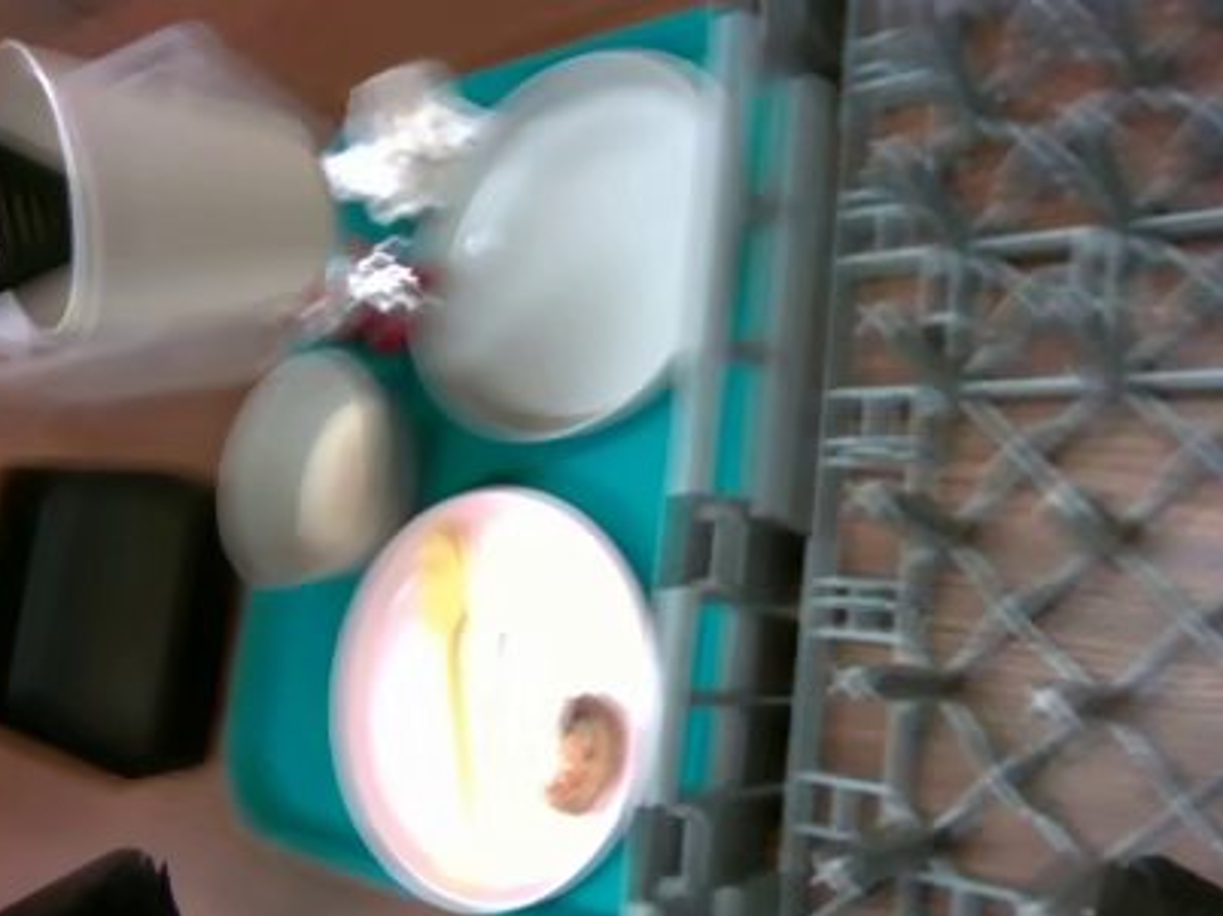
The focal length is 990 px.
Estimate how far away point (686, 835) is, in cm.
30.8
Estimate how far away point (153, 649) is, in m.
0.63
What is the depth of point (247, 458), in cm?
53.5
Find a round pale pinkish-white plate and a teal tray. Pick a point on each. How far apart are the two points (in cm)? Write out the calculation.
Round pale pinkish-white plate: at (491, 853), depth ≈ 44.8 cm
Teal tray: at (603, 470), depth ≈ 44.8 cm
Gap across the image ≈ 18.1 cm
Depth gap = 44.8 − 44.8 = 0.0 cm
Straight-line distance = √(gap across the image² + depth gap²) = √(18.1² + 0.0²) = 18.1 cm
